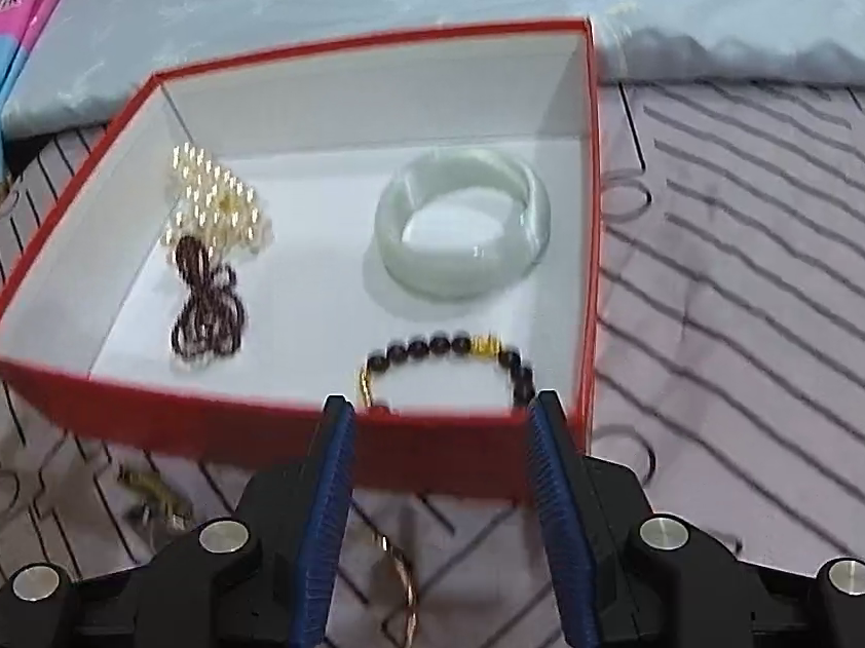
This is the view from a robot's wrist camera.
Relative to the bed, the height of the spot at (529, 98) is 0.9 in.
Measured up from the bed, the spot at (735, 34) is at 1.1 in.
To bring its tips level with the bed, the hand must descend 3.2 in.
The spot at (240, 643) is 5.1 in above the bed.
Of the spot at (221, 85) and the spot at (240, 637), the spot at (221, 85) is lower.
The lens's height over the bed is 7.9 in.
